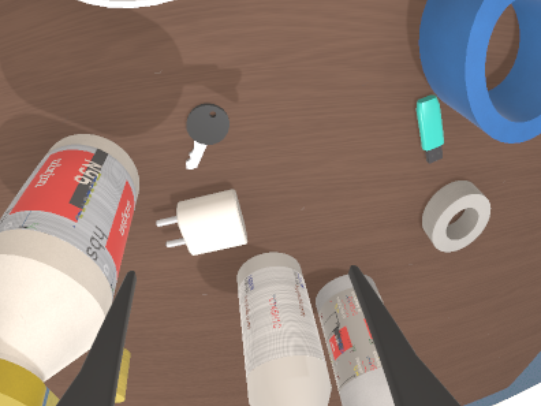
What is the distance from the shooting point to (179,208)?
22.1cm

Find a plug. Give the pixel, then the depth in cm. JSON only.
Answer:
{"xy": [208, 223], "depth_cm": 21.9}

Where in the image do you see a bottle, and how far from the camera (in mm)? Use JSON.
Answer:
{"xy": [49, 272], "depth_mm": 115}

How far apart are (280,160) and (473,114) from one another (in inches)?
4.74

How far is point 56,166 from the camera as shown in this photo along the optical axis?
0.537 feet

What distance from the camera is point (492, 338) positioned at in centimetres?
44.8

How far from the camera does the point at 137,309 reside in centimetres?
29.3

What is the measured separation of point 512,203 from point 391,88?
0.601 ft

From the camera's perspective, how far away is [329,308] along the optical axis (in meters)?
0.288

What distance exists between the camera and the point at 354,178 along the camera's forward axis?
0.247 meters

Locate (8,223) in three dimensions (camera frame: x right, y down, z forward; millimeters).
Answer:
(-109, 9, 125)

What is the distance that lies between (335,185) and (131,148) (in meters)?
0.136

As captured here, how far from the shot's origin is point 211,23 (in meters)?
0.175

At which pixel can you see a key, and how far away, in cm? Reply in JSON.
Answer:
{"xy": [205, 130], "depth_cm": 20.6}

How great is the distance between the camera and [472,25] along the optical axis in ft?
0.482

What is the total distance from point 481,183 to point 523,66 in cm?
10.3

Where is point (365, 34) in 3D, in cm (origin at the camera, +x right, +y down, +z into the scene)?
(5.7, -9.5, 19.0)
